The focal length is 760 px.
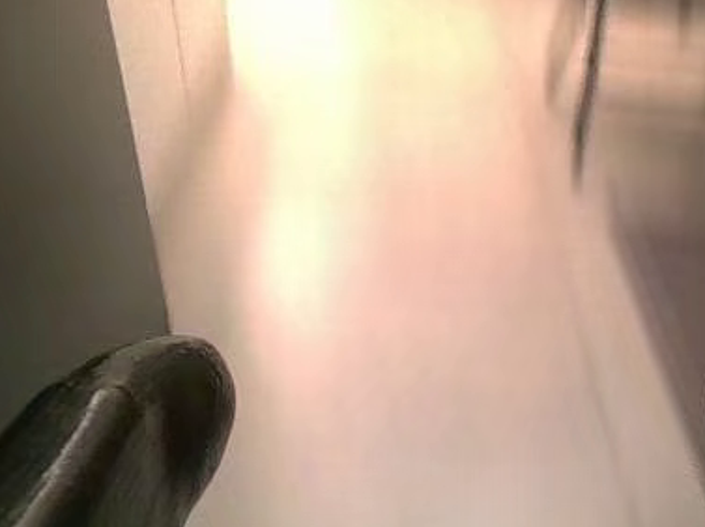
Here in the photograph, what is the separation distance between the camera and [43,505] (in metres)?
0.065

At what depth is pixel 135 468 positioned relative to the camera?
7.7cm

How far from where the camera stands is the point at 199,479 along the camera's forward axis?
0.316 feet

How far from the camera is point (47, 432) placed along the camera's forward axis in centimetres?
7.2
